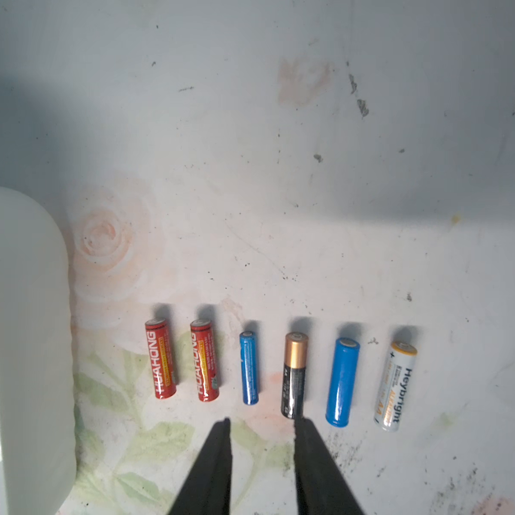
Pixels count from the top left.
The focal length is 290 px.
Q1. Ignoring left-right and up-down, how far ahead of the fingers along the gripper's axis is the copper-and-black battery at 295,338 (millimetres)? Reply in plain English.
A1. Moving straight along its axis, the tool tip reaches the level of the copper-and-black battery at 295,338 after 72 mm.

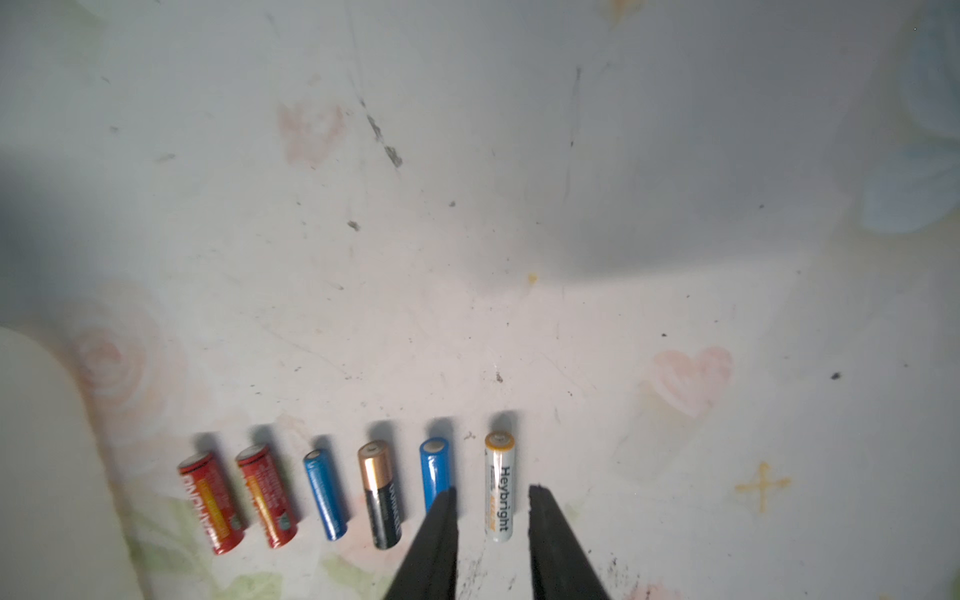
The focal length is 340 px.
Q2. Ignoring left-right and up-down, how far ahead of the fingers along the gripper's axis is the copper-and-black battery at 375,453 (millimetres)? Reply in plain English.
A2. Moving straight along its axis, the tool tip reaches the level of the copper-and-black battery at 375,453 after 50 mm.

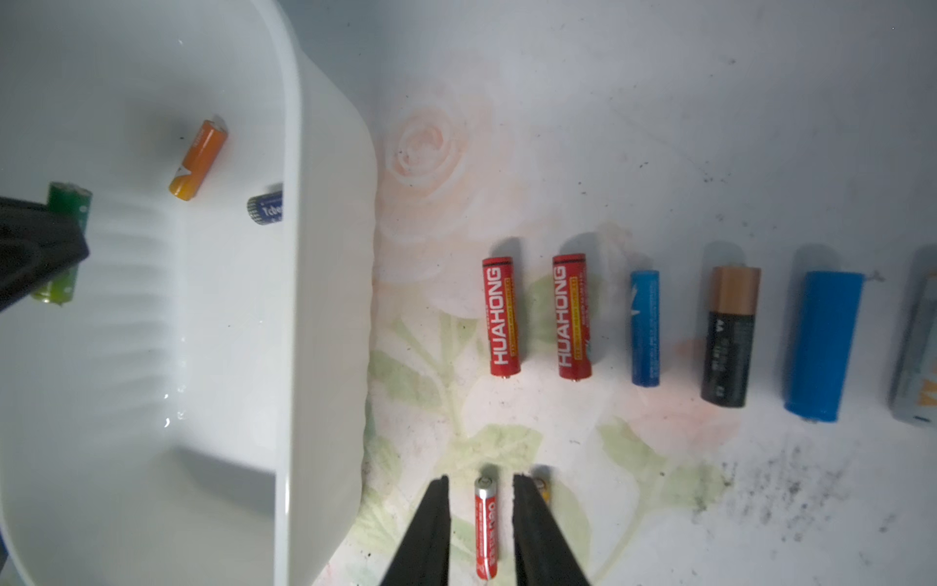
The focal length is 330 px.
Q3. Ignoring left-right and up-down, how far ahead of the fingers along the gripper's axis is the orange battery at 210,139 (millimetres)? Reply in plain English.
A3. Moving straight along its axis, the tool tip reaches the level of the orange battery at 210,139 after 127 mm.

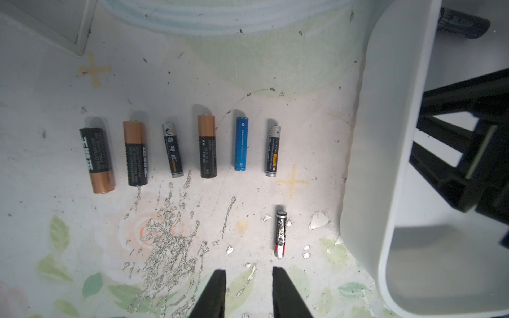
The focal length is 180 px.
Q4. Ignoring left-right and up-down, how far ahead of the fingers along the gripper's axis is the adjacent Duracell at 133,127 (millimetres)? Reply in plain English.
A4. Moving straight along its axis, the tool tip reaches the level of the adjacent Duracell at 133,127 after 74 mm.

